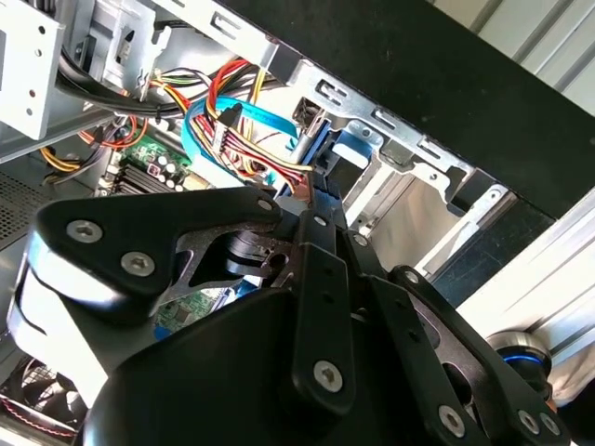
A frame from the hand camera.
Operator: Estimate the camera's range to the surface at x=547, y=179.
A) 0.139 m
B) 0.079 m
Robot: A)
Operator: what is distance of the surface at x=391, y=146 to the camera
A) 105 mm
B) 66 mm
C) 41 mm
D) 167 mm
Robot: D)
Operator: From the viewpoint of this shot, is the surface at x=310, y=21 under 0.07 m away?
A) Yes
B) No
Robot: B)
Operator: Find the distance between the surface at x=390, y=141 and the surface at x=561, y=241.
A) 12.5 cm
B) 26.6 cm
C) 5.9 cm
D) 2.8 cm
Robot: B)
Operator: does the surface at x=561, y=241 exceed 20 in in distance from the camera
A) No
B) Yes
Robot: A)
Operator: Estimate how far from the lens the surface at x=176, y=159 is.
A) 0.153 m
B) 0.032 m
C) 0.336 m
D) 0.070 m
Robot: C)
